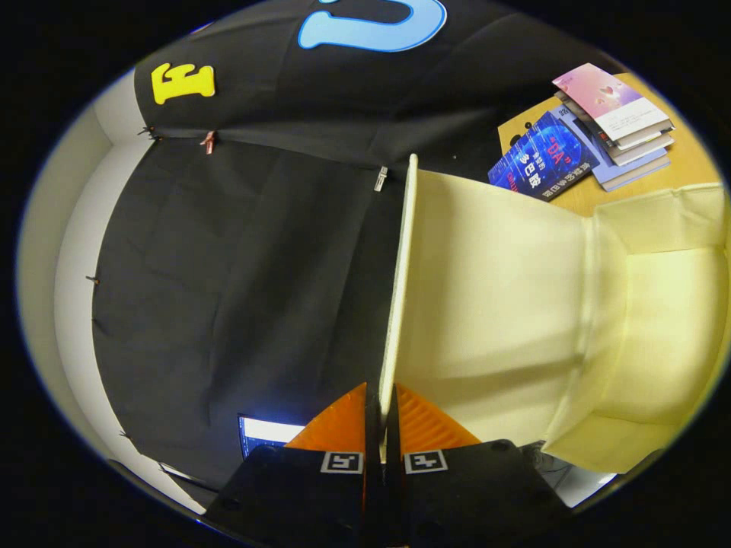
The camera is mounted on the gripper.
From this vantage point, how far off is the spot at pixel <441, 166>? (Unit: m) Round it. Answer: The camera is 0.83 m from the spot at pixel <441, 166>.
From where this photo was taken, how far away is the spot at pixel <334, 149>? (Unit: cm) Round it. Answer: 82 cm or so.
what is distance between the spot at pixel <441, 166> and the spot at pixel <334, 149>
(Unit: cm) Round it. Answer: ~40 cm
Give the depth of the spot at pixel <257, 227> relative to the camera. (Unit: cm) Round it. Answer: About 83 cm.
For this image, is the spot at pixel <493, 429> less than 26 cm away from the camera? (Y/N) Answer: Y
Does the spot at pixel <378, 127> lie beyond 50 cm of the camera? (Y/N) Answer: Y
